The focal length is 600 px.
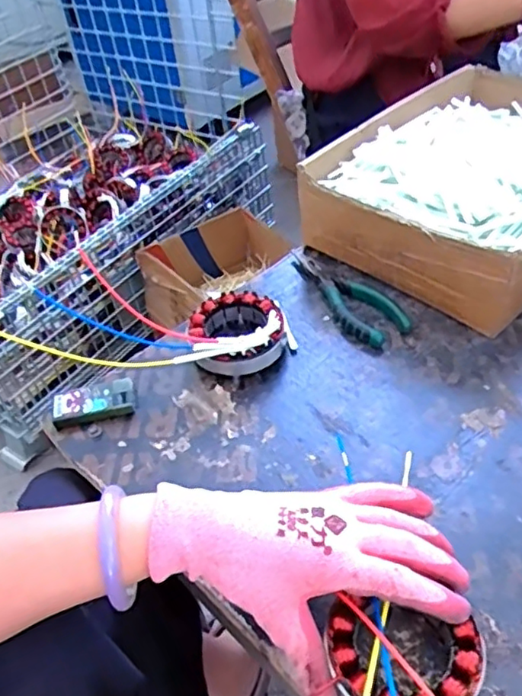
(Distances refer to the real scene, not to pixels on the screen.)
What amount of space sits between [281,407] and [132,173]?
102.6 centimetres

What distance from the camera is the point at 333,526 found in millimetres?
331

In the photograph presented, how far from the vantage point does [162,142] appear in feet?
4.898

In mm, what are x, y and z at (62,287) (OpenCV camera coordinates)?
(-348, -105, 1071)

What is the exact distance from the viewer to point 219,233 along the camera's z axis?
48.67 inches

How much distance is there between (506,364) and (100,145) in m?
1.215

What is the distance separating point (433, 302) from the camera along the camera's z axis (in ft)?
1.843

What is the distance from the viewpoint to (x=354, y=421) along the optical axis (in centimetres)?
48.2

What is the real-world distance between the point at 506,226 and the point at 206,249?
79.4 cm

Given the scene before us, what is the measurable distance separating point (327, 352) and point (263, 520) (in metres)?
0.236

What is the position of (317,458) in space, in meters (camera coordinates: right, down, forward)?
(0.043, 0.085, 0.457)

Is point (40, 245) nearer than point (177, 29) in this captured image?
Yes

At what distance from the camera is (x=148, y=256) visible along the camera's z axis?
115.7cm

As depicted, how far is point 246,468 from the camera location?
458 mm

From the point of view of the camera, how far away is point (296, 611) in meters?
0.321

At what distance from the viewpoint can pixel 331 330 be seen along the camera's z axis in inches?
21.97

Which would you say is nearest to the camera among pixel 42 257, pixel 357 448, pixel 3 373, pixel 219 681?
pixel 357 448

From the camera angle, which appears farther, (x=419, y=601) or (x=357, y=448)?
(x=357, y=448)

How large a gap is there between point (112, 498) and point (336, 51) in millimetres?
900

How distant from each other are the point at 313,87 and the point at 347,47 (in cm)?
11.1

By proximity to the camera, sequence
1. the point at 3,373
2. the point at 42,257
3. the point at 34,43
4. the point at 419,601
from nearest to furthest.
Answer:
the point at 419,601
the point at 3,373
the point at 42,257
the point at 34,43

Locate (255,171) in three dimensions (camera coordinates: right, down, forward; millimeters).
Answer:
(-12, -397, 1401)

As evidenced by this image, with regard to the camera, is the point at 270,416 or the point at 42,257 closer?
the point at 270,416
